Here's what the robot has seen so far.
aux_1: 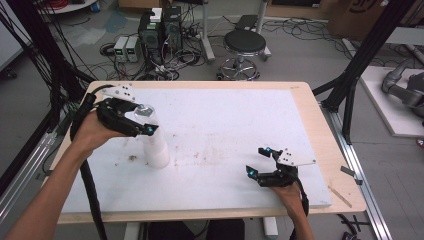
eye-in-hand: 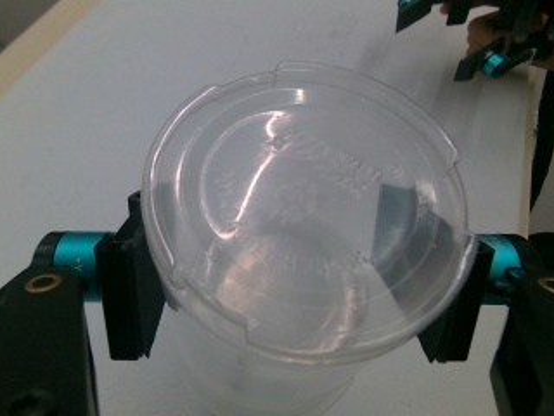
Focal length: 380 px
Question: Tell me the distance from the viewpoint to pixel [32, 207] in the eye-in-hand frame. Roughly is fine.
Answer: 31cm

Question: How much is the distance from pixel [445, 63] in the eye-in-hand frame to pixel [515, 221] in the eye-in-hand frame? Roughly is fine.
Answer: 20cm

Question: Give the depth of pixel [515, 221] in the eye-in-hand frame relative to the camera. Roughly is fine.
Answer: 34cm

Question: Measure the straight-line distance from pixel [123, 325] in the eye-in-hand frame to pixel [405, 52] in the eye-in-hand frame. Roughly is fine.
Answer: 45cm

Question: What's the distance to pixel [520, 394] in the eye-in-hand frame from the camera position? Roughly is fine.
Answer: 7cm

